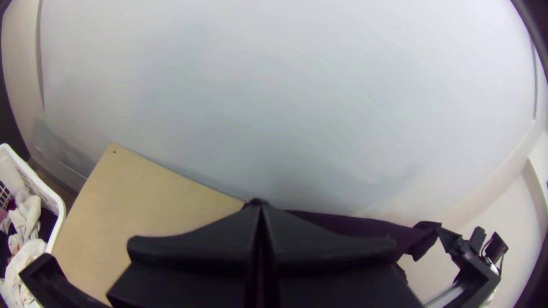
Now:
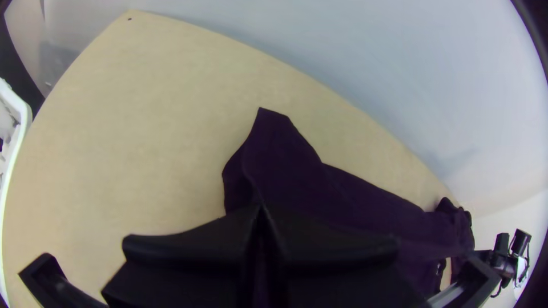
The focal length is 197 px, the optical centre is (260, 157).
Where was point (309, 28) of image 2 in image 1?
[211, 167]
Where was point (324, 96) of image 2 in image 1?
[223, 202]
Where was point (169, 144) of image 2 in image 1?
[146, 232]
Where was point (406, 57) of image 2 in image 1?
[272, 174]
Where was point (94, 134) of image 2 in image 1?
[111, 225]
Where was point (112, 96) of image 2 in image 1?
[117, 206]
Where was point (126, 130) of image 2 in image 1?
[127, 225]
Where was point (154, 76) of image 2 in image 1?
[136, 198]
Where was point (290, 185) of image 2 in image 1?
hidden
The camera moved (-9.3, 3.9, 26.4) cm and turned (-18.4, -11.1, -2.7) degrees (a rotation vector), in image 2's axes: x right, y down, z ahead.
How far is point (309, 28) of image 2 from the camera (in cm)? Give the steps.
Match in image 1: (211, 167)
Lens distortion: too large to triangulate
Estimated depth ≈ 22.3 cm
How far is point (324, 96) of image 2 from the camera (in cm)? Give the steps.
Match in image 1: (223, 202)
Lens distortion: too large to triangulate
Estimated depth ≈ 27.5 cm
